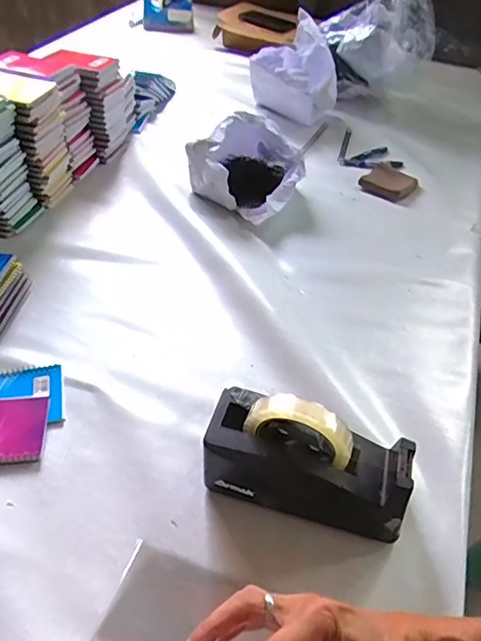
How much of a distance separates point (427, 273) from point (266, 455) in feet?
1.619

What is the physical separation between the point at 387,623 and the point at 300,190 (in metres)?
0.805

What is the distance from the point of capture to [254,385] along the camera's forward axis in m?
0.652

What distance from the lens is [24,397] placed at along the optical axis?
2.009 feet

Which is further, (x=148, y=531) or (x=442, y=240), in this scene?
(x=442, y=240)

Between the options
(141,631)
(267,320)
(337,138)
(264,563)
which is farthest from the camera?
(337,138)

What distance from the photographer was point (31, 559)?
0.489 meters

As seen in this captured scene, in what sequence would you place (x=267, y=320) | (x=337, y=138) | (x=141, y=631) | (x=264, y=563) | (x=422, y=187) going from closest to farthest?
(x=141, y=631), (x=264, y=563), (x=267, y=320), (x=422, y=187), (x=337, y=138)

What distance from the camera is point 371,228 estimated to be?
35.87 inches

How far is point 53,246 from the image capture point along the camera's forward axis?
2.777 ft

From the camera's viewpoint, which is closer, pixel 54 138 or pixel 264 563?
pixel 264 563

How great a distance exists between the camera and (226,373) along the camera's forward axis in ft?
2.169

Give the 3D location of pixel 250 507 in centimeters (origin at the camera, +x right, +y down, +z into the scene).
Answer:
(1.0, 19.5, 52.8)

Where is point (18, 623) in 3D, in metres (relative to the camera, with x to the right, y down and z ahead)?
(-0.195, 0.267, 0.447)

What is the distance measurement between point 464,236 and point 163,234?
53.2 centimetres

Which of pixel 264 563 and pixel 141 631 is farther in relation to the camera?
pixel 264 563

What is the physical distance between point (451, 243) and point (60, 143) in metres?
0.720

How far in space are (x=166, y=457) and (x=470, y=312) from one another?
1.613 ft

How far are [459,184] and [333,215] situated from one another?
292 mm

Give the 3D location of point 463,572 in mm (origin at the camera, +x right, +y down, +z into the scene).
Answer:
(216, 244, 492)

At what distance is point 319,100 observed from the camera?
3.845 feet

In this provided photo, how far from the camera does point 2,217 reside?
84.4 cm

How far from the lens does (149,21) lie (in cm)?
172.6
